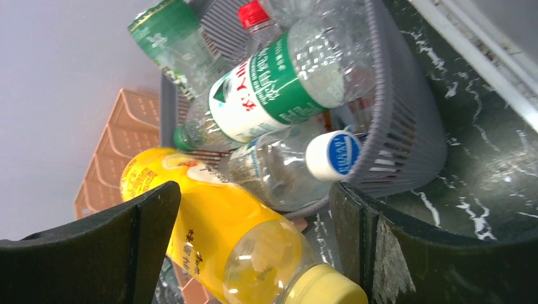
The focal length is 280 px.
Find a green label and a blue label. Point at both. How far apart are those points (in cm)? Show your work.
Green label: at (288, 104), depth ≈ 18.8 cm
Blue label: at (344, 149), depth ≈ 16.3 cm
Offset in the image plane ≈ 4.4 cm
Depth offset = 18.8 - 16.3 = 2.5 cm
Total distance = √(offset in the image plane² + depth offset²) = √(4.4² + 2.5²) = 5.1 cm
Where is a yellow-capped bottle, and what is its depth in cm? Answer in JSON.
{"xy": [238, 246], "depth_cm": 11.8}
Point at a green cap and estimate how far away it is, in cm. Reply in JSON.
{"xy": [180, 137], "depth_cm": 27.8}
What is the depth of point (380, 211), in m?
0.098
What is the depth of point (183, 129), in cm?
27.0
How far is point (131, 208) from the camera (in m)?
0.098
